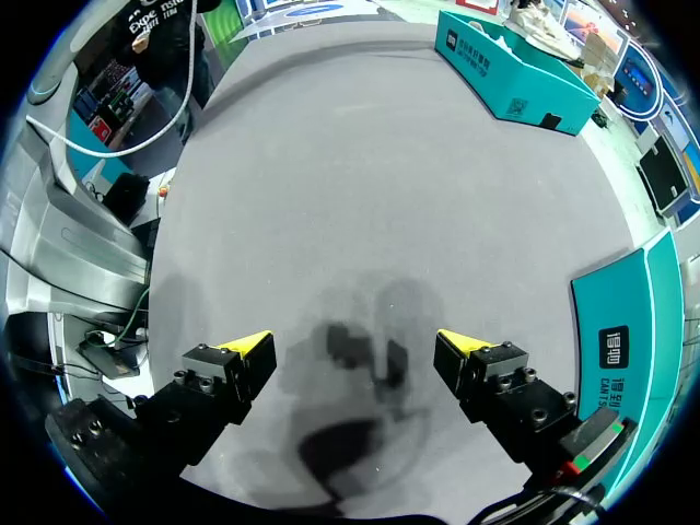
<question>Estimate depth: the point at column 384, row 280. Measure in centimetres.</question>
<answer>Its depth is about 24.6 cm.</answer>
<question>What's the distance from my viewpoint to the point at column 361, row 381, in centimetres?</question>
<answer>21.1 cm or so.</answer>
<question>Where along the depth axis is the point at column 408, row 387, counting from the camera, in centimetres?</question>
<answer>Around 20.6 cm.</answer>
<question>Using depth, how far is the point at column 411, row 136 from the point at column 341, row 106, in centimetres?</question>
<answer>Close to 13.7 cm.</answer>
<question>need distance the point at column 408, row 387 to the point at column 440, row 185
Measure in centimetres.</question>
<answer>About 24.7 cm, straight-line.</answer>
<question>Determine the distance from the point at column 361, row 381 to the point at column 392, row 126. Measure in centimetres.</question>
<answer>It's about 35.2 cm.</answer>
